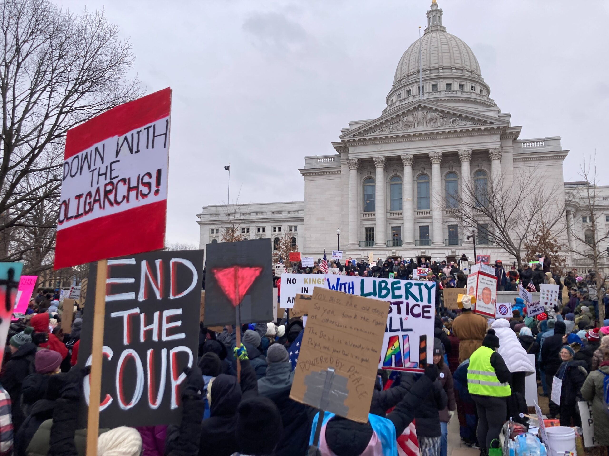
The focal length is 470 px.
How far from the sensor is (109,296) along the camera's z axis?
351 cm

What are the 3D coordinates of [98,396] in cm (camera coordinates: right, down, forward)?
(-123, 101, 284)

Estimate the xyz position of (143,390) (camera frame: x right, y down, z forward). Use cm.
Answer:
(-110, 111, 323)

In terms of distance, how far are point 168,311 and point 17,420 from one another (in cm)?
270

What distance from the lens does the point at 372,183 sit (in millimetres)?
50844

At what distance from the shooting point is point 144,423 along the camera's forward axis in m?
3.18

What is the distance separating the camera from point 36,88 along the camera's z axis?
45.8 feet

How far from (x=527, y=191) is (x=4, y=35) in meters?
41.8

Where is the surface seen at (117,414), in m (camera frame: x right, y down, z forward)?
(-1.25, 1.25, 3.18)

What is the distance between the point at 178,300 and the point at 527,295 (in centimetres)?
1268

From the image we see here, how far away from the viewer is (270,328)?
769 centimetres

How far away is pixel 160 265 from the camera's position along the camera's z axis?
142 inches

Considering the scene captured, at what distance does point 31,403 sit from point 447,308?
1023 cm

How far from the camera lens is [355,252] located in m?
47.2

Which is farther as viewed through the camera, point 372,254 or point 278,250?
point 278,250

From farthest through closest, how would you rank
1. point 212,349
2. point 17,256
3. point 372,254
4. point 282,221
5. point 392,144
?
point 282,221 → point 392,144 → point 372,254 → point 17,256 → point 212,349

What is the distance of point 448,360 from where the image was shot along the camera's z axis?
781cm

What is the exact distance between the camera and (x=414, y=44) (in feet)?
239

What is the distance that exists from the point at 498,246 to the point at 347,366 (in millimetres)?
41700

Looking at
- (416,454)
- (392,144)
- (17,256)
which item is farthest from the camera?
(392,144)

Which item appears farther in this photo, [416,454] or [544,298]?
[544,298]

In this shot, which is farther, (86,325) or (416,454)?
(416,454)

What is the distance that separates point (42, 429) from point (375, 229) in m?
47.4
